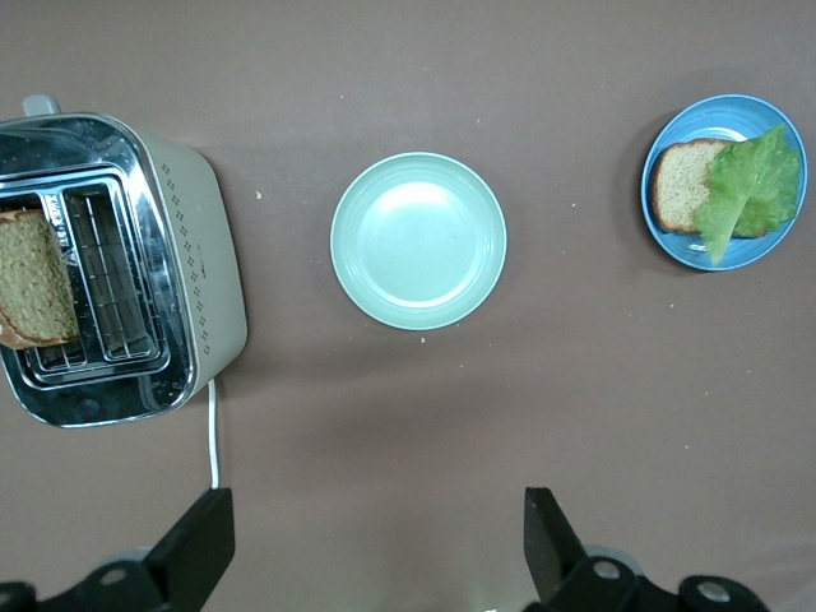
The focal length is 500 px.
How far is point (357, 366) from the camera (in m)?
0.601
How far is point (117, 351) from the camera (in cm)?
40.4
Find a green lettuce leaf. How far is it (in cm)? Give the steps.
Position in the image: (755, 172)
Opposite edges: (722, 150), (770, 230)
Apparent span = sqrt((770 - 722)^2 + (230 - 150)^2) = 93 px
True span: about 10.8 cm
Distance = focal length * true span / apparent span = 500 * 10.8 / 93 = 58.1 cm
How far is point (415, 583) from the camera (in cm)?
65.5
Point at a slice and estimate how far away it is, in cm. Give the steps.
Position in the image: (38, 318)
Opposite edges: (39, 211), (39, 346)
Apparent span = 346 - 211 = 135 px
True span: about 10.5 cm
Distance = focal length * true span / apparent span = 500 * 10.5 / 135 = 38.9 cm
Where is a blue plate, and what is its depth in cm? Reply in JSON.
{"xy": [732, 115], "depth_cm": 56.6}
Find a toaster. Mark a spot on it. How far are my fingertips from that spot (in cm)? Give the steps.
Where the fingertips would meet: at (381, 498), depth: about 16.4 cm
Toaster: at (131, 203), depth: about 38.1 cm
Forward = object depth - fingertip depth = 38.1 - 16.4 = 21.7 cm
Right of the fingertips: about -20.7 cm
Down from the fingertips: about -14.6 cm
Total distance = sqrt(forward^2 + right^2 + down^2) = sqrt(21.7^2 + (-20.7)^2 + (-14.6)^2) = 33.4 cm
